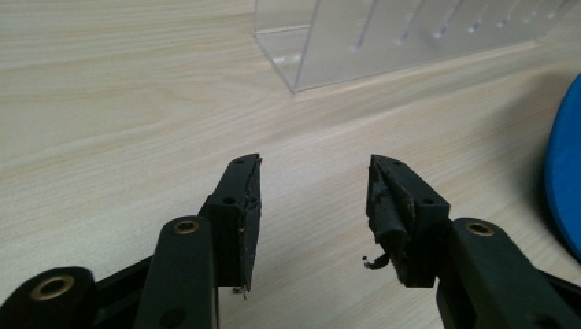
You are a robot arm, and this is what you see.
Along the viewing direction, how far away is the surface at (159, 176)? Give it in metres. ~0.143 metres.
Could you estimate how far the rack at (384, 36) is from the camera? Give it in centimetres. ~18.8 centimetres.
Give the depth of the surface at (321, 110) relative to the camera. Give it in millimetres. ~191 millimetres.
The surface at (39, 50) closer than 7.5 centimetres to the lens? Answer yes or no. No.
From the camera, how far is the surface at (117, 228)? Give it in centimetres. ~12.6 centimetres.
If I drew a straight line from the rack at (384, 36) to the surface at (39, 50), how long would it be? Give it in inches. ~8.2 inches.
